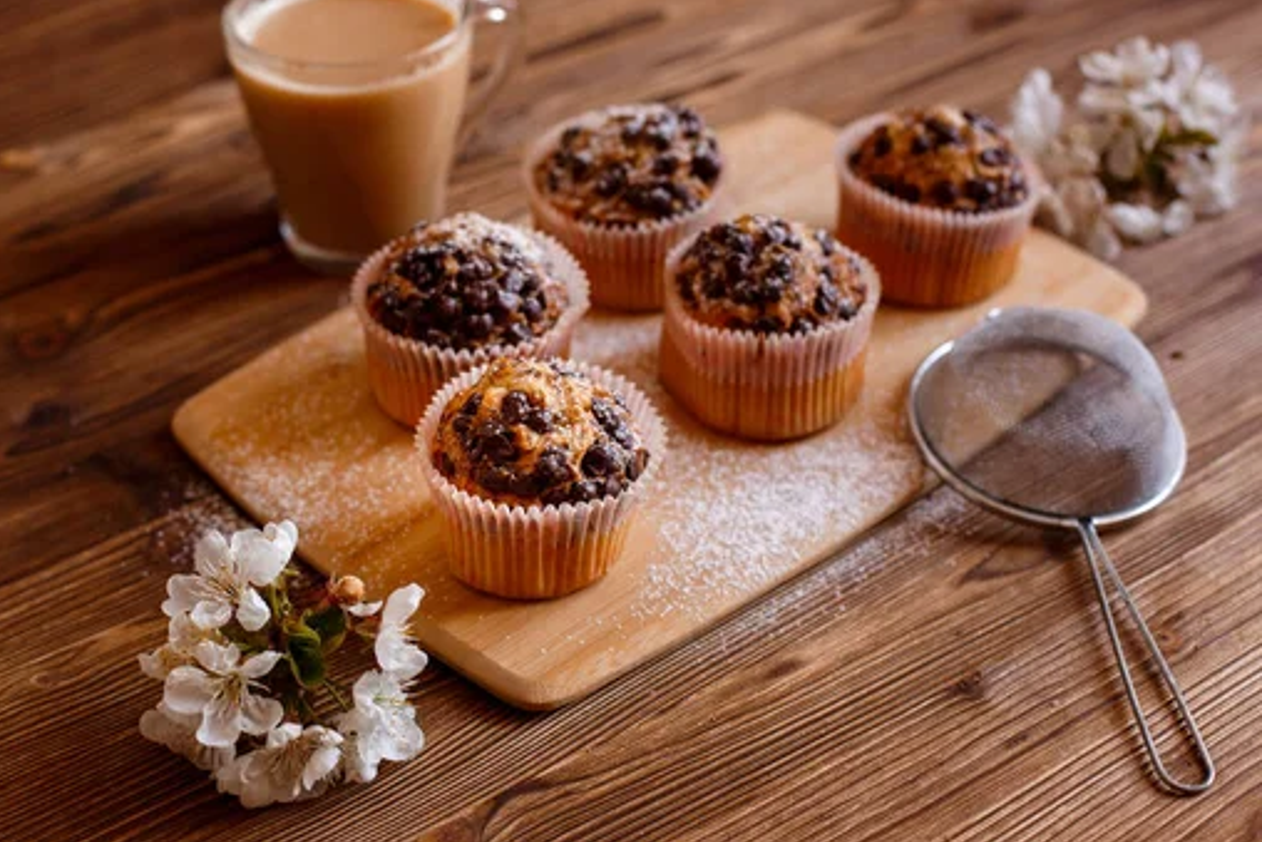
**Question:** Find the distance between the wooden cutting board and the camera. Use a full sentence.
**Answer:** Seen from the camera, the wooden cutting board lies at a depth of 76 cm.

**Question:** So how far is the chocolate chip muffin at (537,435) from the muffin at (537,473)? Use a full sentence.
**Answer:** The estimated distance from the muffin at (537,473) to the chocolate chip muffin at (537,435) is 1 cm.

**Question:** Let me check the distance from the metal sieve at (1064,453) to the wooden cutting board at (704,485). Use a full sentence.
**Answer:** The actual distance between the metal sieve at (1064,453) and the wooden cutting board at (704,485) is close to 11 cm.

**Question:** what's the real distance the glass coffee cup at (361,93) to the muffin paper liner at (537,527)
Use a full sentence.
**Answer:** The glass coffee cup at (361,93) and the muffin paper liner at (537,527) sit about 18 cm from each other.

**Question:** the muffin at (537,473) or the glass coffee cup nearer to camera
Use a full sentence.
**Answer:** Between the muffin at (537,473) and the glass coffee cup, the one closer to the camera is the muffin.

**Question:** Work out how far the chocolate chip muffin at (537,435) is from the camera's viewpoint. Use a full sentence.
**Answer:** The chocolate chip muffin at (537,435) appears at a camera distance of 70 cm.

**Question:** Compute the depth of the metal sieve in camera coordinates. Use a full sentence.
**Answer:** In this image, the depth of the metal sieve is roughly 75 cm.

